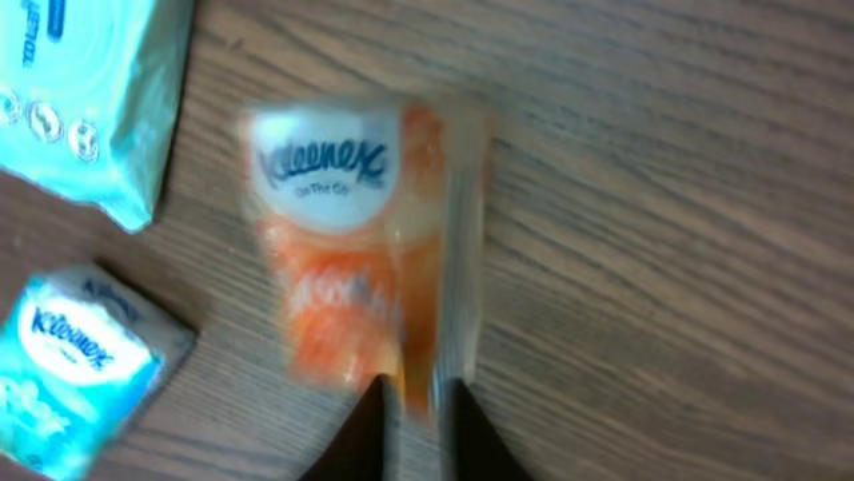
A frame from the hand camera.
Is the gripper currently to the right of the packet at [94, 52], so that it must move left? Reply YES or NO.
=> YES
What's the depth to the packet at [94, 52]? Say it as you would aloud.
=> five inches
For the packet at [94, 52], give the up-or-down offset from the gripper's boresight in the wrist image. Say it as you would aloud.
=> up three inches
